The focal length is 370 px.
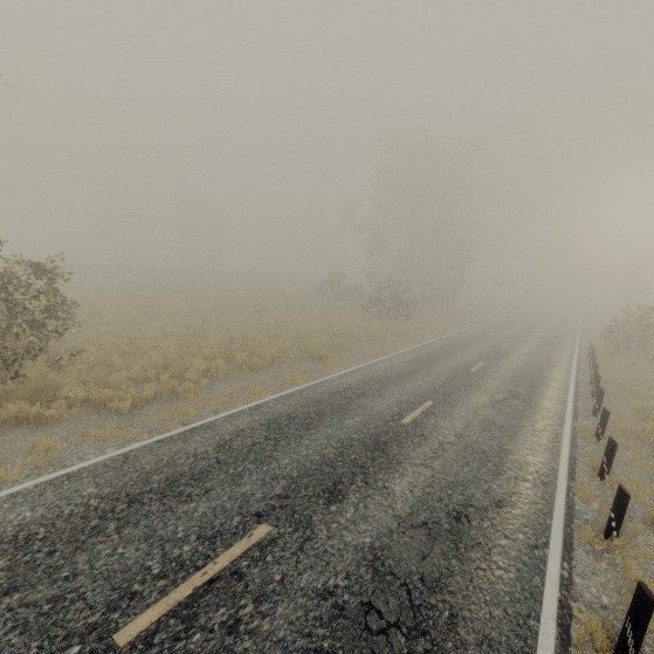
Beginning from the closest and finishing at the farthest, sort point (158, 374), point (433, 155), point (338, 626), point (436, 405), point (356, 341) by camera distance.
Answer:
point (338, 626)
point (436, 405)
point (158, 374)
point (356, 341)
point (433, 155)

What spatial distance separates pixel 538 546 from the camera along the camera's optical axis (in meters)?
5.86

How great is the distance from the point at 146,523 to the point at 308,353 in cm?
1172

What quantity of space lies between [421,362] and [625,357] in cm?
1621

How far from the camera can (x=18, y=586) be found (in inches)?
163

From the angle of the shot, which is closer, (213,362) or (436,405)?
(436,405)

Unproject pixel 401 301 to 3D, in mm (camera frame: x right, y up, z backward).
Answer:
(5767, 1919, -28829)

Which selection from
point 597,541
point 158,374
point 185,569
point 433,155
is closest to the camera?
point 185,569

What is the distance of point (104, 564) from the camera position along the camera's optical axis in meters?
4.55

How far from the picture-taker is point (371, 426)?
9.33 m

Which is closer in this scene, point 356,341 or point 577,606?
point 577,606

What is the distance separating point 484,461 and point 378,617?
4.98m

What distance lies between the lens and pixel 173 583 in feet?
14.4

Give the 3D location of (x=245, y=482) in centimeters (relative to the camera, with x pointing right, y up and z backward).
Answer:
(-144, -275, -650)

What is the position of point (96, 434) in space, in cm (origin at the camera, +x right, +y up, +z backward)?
(-488, -230, -787)

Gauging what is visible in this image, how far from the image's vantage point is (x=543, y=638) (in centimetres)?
435

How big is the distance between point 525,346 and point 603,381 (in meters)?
5.84

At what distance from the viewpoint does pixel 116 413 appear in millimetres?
9111

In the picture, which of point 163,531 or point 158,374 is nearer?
point 163,531

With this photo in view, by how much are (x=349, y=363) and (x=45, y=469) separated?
10781mm

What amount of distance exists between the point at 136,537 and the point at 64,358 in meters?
9.25
